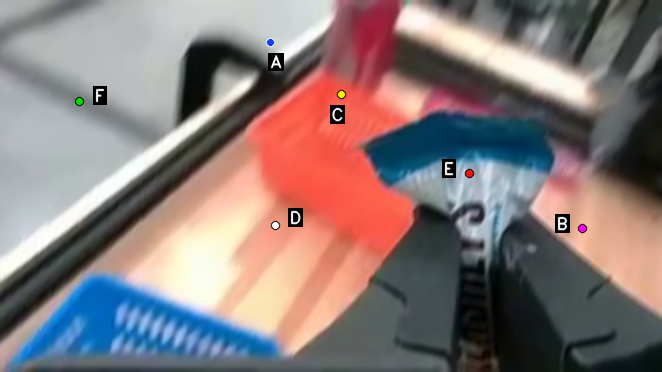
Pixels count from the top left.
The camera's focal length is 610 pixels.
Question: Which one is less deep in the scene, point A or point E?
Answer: Pretty sure it's point E.

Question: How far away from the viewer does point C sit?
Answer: Estimated at 54.6 cm.

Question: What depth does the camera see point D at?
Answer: It's 48.4 cm away.

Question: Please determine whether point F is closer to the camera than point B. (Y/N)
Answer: N

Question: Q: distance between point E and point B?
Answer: About 50.6 cm apart.

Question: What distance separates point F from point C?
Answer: Roughly 154.5 cm.

